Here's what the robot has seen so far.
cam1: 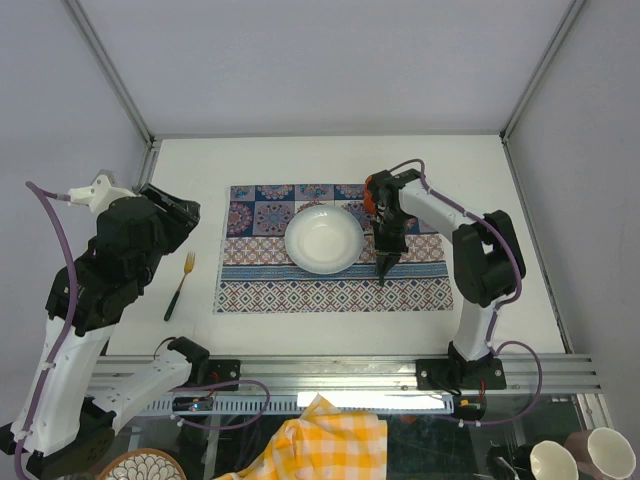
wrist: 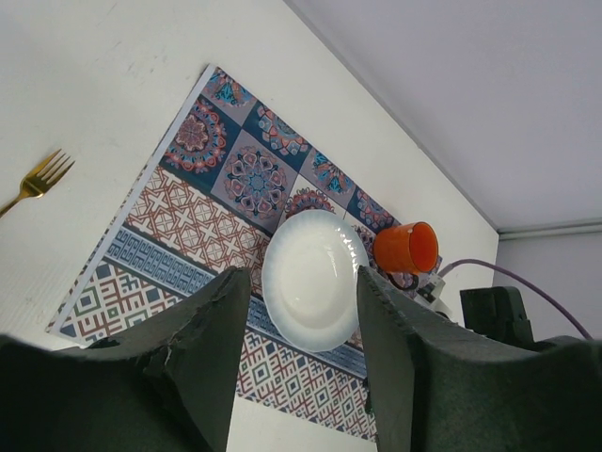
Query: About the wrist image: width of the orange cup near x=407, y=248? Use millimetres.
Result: around 81 millimetres
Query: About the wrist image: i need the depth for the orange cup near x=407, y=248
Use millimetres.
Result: around 620 millimetres
